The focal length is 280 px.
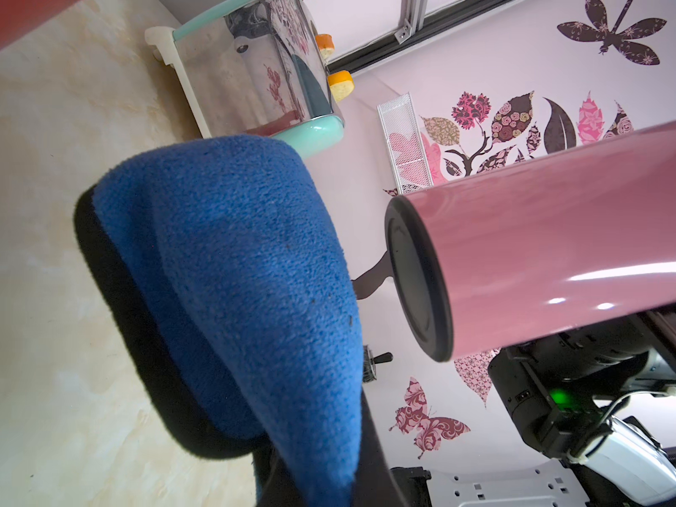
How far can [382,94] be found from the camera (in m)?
0.718

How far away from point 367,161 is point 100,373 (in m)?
0.646

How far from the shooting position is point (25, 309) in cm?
15.1

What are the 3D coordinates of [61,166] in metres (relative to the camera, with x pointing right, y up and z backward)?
(-0.195, 0.058, -0.189)

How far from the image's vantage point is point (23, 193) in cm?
16.3

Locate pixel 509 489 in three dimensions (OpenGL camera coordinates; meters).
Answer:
(0.229, -0.295, -0.402)

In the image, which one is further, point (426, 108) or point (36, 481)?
point (426, 108)

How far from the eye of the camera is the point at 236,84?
323mm

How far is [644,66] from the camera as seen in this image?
64.0cm

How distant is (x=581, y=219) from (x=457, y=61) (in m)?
0.760

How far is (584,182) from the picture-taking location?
11.2cm

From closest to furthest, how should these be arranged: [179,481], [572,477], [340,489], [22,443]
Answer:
[340,489], [22,443], [179,481], [572,477]

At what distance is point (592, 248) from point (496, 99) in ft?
2.410

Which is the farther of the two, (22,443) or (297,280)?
(22,443)

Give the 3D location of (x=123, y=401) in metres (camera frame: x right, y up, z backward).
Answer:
(-0.148, -0.095, -0.192)

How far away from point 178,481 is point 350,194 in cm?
60.1

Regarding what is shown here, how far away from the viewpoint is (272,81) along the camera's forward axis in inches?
12.82

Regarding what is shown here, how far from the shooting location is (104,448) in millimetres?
174

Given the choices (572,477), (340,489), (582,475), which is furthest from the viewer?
(572,477)

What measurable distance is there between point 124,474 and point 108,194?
198 millimetres

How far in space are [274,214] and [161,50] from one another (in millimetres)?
351

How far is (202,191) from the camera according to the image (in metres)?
0.074

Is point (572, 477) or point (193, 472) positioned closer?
point (193, 472)
